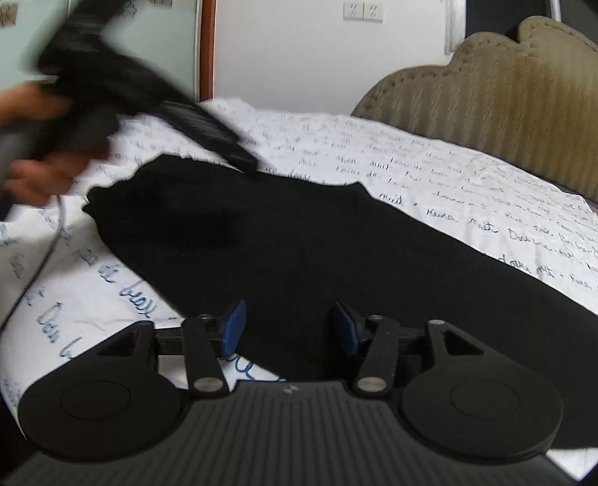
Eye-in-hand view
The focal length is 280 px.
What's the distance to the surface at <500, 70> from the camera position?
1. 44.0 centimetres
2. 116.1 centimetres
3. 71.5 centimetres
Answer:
3. 71.5 centimetres
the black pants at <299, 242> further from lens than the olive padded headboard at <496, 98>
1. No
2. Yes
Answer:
1. No
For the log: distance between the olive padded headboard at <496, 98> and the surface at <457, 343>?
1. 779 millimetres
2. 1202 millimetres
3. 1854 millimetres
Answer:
2. 1202 millimetres
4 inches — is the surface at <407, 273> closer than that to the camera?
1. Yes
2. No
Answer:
2. No
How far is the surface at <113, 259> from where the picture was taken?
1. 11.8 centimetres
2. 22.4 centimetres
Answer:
2. 22.4 centimetres
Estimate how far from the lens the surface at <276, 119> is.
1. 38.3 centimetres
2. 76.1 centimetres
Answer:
2. 76.1 centimetres
